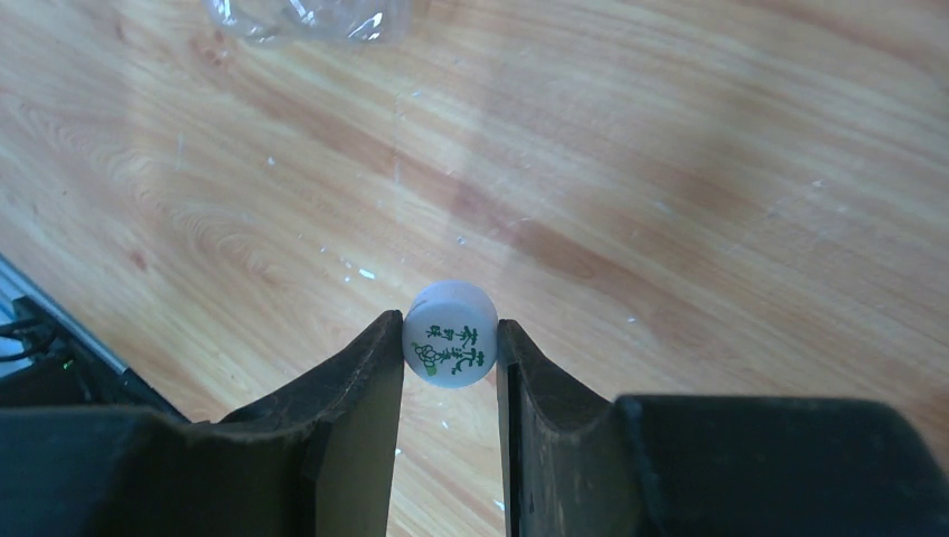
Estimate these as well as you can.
For this image, determine the depth of the bottle at (271, 22). A rough figure will do. Use a full sentence.
Answer:
The image puts the bottle at (271, 22) at a depth of 196 mm.
How far is the white cap at (449, 329) from my fingertips? A rough figure will do. Use a full sentence.
Answer:
The white cap at (449, 329) is located 14 mm from the end effector's fingertips.
Am I to the right of the bottle at (271, 22), meaning I should slide left? (Y/N)
Answer:
Y
